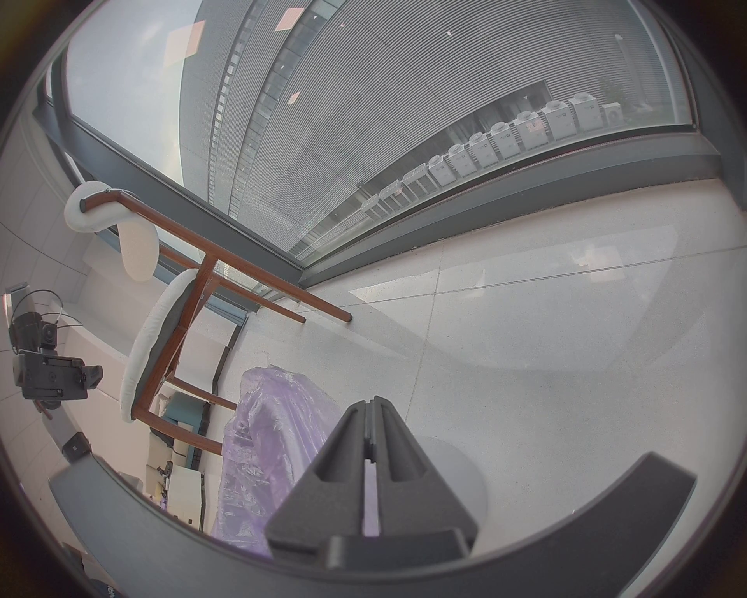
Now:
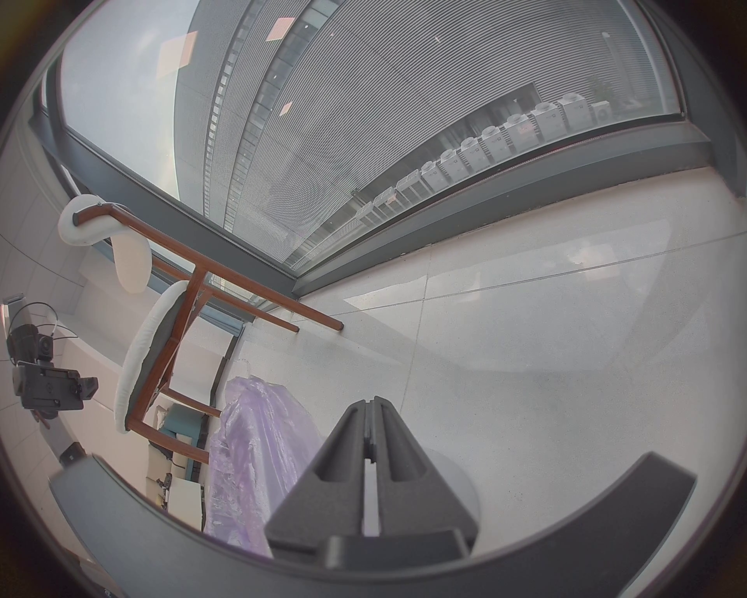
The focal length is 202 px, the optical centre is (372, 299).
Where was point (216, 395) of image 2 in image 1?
[218, 384]
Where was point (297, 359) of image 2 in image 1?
[302, 350]
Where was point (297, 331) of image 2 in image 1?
[303, 321]
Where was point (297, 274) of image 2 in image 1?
[304, 265]
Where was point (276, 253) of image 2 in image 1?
[282, 243]
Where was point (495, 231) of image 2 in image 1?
[504, 229]
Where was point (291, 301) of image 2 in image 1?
[300, 291]
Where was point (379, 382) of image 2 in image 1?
[388, 376]
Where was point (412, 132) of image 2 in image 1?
[424, 125]
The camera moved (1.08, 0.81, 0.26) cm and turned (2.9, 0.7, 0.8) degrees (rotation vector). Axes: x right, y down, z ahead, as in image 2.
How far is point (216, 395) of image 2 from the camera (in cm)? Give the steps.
Same point in image 1: (218, 384)
Lens distortion: too large to triangulate
Depth: about 238.2 cm
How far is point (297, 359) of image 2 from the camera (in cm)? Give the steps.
Same point in image 1: (302, 350)
Lens distortion: small
Without the rotation = (302, 350) rotated by (-2.9, -0.7, -0.8) degrees = (299, 362)
Shift in y = 362 - 359 = 3 px, too small to triangulate
Depth: about 67.6 cm
